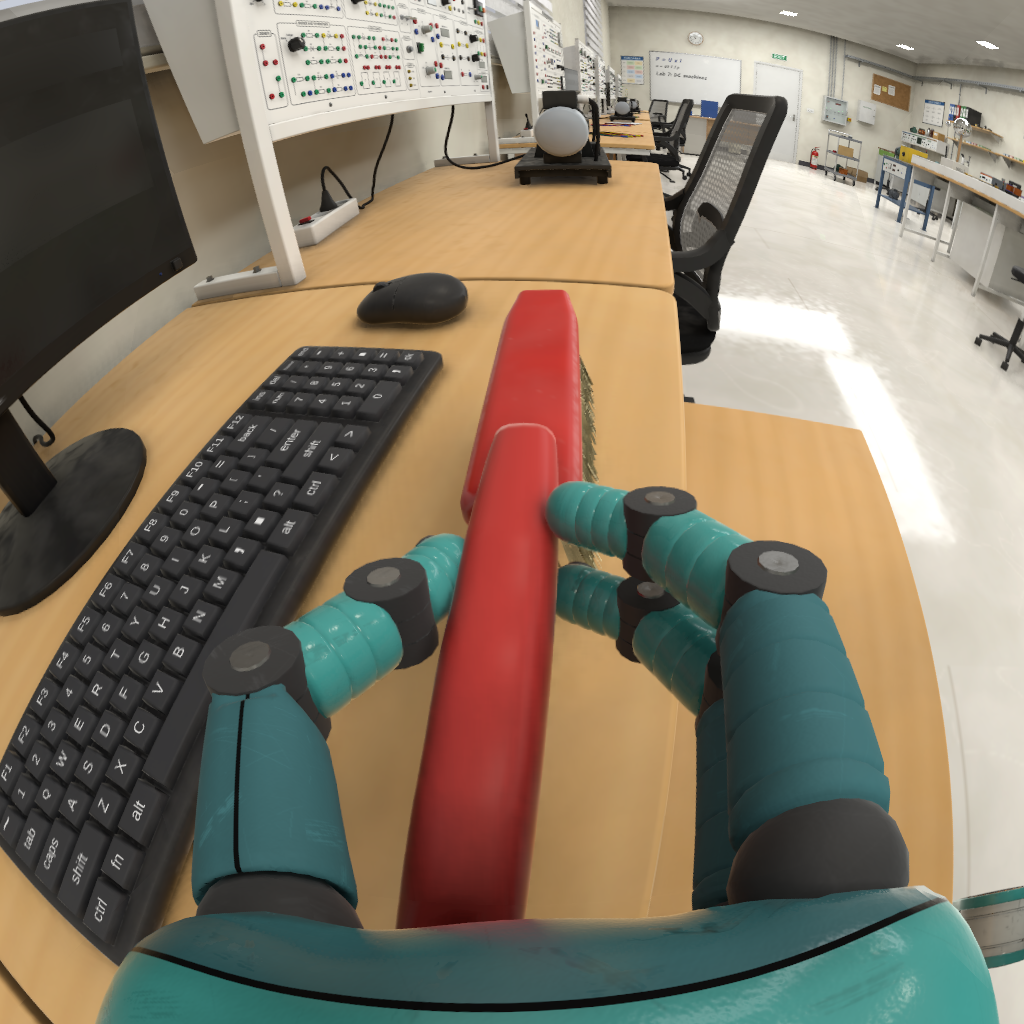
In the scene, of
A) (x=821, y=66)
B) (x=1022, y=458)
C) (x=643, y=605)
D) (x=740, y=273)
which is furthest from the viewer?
(x=821, y=66)

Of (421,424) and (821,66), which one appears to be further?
(821,66)

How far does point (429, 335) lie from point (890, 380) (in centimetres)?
211.1

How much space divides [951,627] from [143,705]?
149.0 centimetres

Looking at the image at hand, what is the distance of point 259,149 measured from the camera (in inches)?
16.76

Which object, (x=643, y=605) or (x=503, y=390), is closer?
(x=643, y=605)

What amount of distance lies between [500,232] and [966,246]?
4797 mm

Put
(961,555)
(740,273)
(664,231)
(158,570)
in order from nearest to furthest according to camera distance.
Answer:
(158,570) → (664,231) → (961,555) → (740,273)

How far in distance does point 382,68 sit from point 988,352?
3.267 m

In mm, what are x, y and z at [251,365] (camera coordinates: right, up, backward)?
(-247, 139, -416)

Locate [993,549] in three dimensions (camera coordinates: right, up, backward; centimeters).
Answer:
(148.0, -11.5, -102.8)

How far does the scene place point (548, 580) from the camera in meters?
0.109

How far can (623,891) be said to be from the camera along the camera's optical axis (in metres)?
0.135

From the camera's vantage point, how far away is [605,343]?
379 mm

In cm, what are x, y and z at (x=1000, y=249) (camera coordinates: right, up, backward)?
(380.6, 204.5, -215.7)

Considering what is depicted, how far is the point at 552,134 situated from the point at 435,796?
1.071m

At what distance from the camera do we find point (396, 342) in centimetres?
40.8

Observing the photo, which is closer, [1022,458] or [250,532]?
[250,532]

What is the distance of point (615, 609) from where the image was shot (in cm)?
11.4

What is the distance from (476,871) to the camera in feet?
0.205

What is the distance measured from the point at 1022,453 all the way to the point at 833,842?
8.088ft

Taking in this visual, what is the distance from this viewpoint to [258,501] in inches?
10.03

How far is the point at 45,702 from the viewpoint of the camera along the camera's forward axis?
162 millimetres
